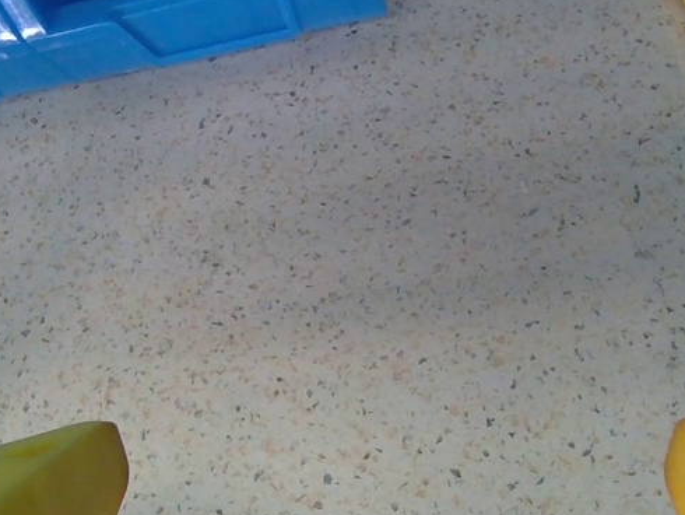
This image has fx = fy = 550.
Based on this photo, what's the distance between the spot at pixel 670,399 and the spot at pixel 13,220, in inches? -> Close to 12.2 in.
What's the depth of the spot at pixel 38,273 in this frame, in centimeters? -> Approximately 27.6 cm.
